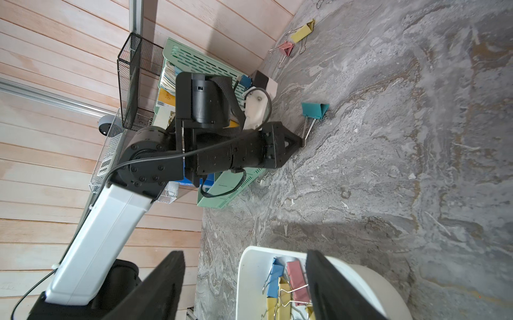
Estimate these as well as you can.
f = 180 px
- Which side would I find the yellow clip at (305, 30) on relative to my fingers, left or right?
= right
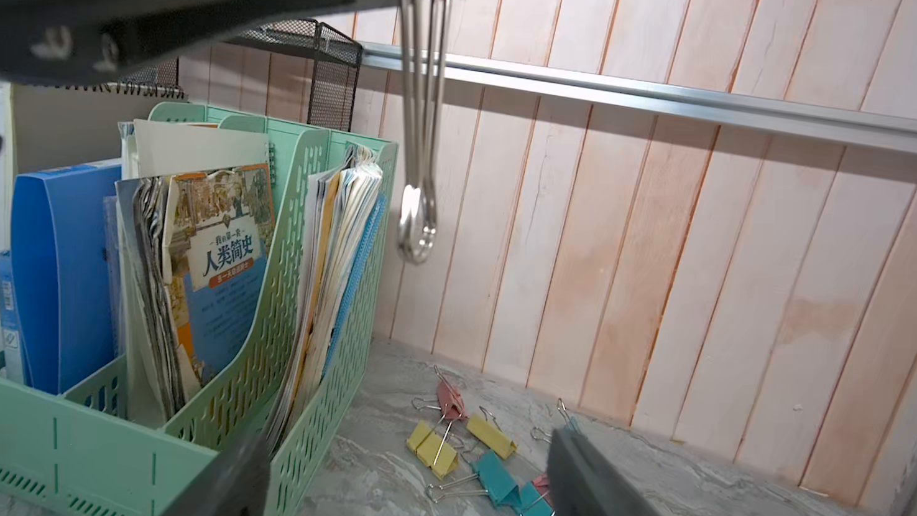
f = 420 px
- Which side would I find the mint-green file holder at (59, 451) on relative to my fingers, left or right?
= left
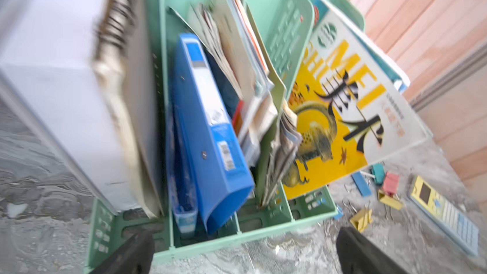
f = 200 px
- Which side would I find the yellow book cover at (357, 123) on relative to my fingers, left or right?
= right
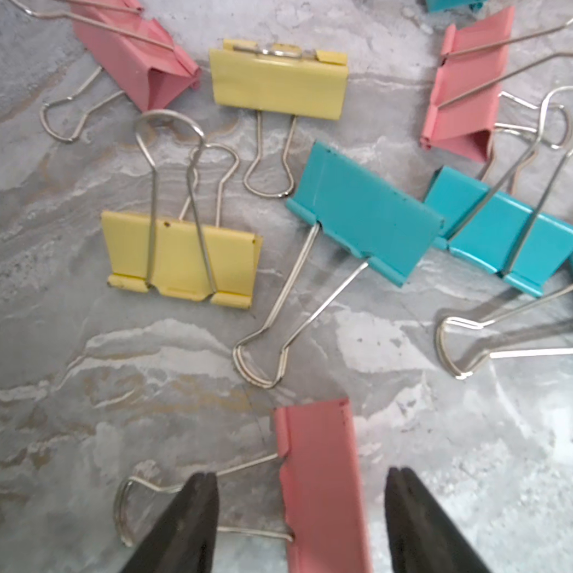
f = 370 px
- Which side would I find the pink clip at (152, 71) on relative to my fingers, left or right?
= left
